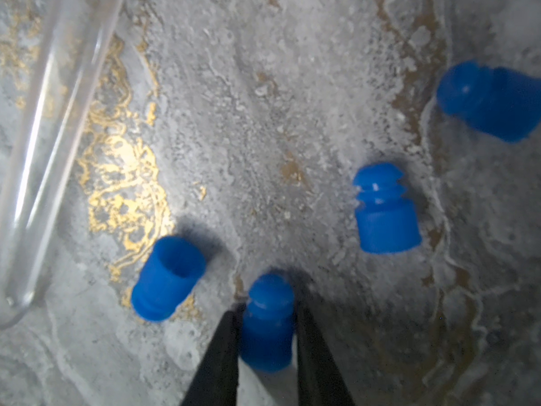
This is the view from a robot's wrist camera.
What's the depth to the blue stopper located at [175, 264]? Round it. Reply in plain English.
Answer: Maybe 0.08 meters.
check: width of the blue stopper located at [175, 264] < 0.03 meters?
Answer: Yes
